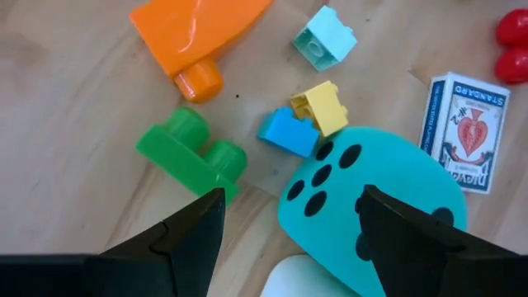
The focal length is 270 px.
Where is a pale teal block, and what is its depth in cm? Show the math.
Position in the image: (325, 37)
Edge pixels: (307, 22), (343, 58)
Size in the image = sqrt((343 - 307)^2 + (58 - 22)^2) = 51 px
Actual size: about 3.2 cm
Distance from the camera = focal length * actual size / size in the image = 270 * 3.2 / 51 = 16.9 cm
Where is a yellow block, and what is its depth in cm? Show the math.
Position in the image: (320, 105)
Edge pixels: (310, 88), (331, 133)
Size in the image = sqrt((331 - 310)^2 + (133 - 88)^2) = 50 px
Actual size: about 3.2 cm
Distance from the camera = focal length * actual size / size in the image = 270 * 3.2 / 50 = 17.3 cm
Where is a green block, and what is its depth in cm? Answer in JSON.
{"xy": [191, 154], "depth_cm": 15.4}
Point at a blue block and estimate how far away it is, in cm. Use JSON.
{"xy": [288, 131], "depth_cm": 16.6}
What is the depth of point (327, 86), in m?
0.170
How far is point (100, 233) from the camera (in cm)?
17.5
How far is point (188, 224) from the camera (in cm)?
7.2
